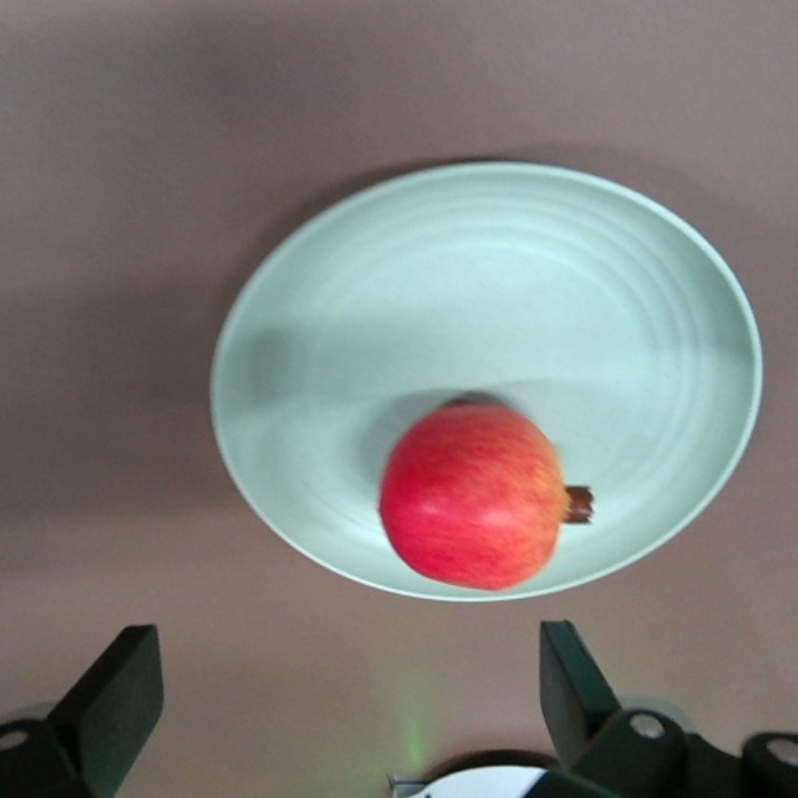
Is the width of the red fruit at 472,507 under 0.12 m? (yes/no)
Yes
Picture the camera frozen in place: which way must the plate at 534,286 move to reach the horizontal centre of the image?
Left
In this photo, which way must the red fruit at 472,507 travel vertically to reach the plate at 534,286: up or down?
Up
